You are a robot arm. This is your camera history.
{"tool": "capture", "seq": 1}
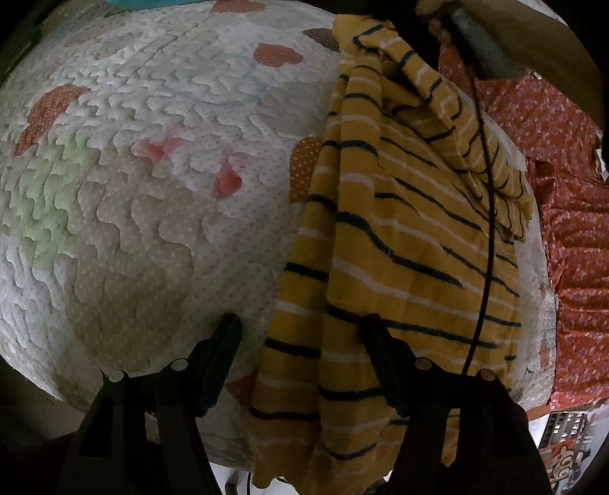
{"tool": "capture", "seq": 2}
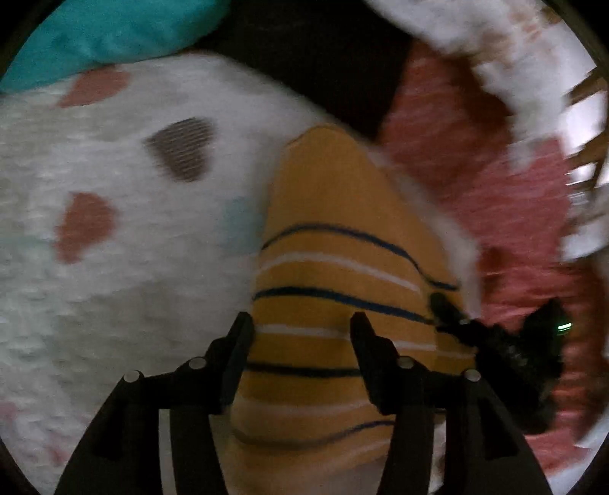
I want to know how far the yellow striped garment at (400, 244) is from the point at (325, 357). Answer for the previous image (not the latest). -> about 85 millimetres
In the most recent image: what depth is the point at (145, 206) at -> about 156 millimetres
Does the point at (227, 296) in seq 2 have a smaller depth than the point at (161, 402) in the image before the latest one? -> no
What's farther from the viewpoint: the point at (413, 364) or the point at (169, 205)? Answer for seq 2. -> the point at (169, 205)
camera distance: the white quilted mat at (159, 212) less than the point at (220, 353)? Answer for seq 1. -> no
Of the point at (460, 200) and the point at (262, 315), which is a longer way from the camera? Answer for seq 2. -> the point at (460, 200)
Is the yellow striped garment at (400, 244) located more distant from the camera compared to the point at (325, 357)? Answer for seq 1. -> yes
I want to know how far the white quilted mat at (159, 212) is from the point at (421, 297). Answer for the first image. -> about 169 millimetres
